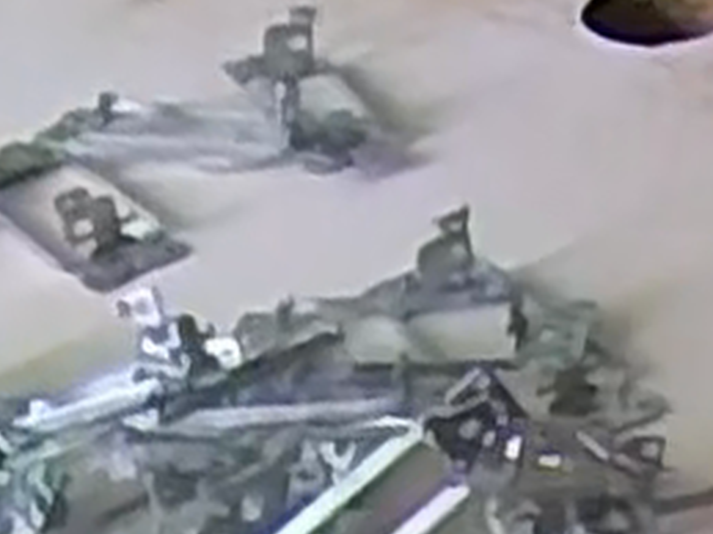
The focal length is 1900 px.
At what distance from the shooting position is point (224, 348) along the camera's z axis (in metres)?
0.482

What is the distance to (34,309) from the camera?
57.6 centimetres

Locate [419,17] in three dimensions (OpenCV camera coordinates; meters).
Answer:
(0.024, -0.092, 0.705)

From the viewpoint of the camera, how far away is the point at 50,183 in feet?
2.084

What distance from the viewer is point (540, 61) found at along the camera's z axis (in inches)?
26.00

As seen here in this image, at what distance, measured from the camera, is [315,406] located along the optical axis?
1.519 feet

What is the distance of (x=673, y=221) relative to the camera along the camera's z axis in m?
0.555

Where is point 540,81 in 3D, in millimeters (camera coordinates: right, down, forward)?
(63, -64, 649)

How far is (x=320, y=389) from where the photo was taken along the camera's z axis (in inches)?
18.57

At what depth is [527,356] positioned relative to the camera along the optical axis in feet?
1.661

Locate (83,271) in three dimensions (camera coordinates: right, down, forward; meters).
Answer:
(-0.081, 0.001, 0.585)

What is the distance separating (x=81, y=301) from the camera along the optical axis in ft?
1.872
